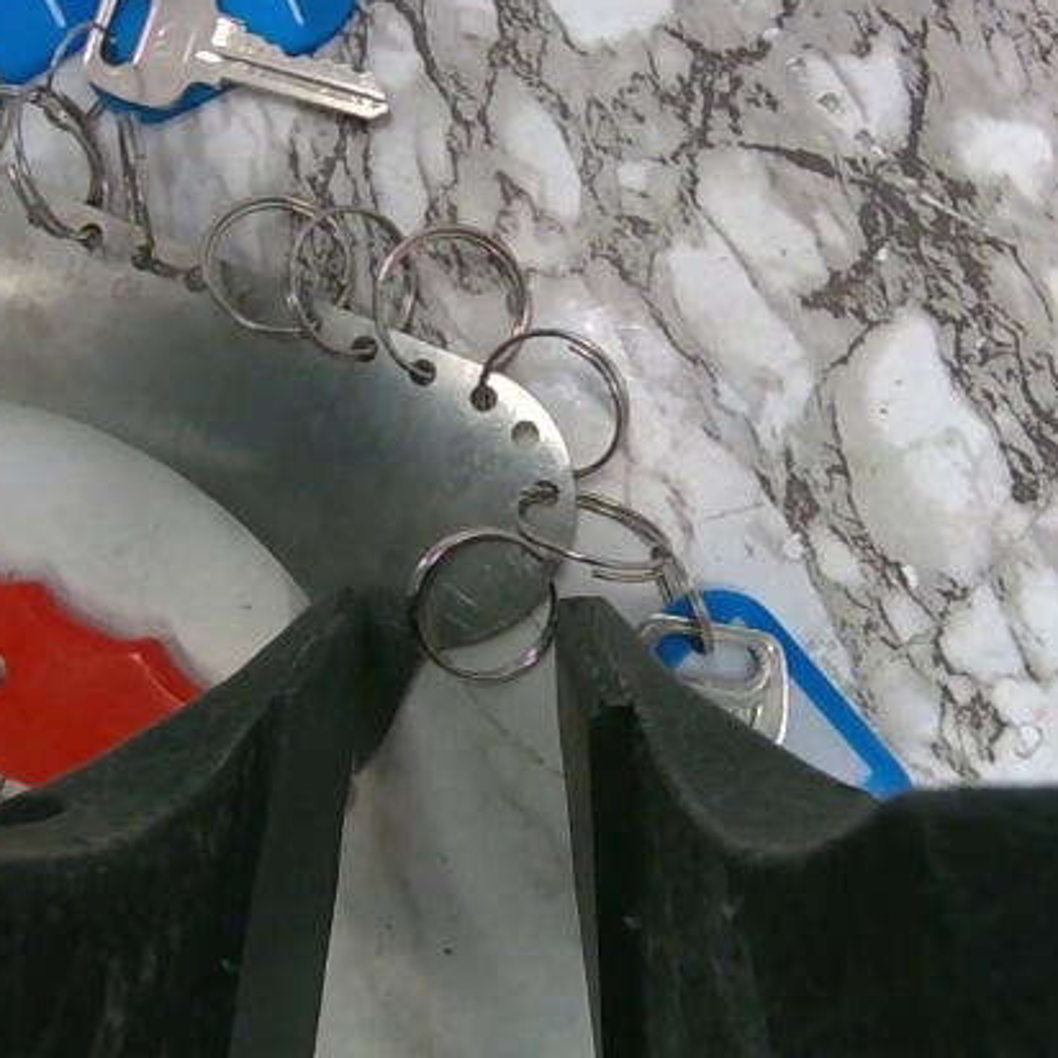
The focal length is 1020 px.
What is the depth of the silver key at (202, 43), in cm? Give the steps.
Actual size: about 4.8 cm
Opposite edges: (95, 24), (366, 73)
Size in pixels = sqrt((366 - 95)^2 + (73 - 24)^2) = 275 px
Depth = focal length * actual size / size in pixels = 1020 * 4.8 / 275 = 17.8 cm
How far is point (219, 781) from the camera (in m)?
0.080
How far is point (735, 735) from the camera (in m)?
0.091
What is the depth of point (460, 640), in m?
0.156
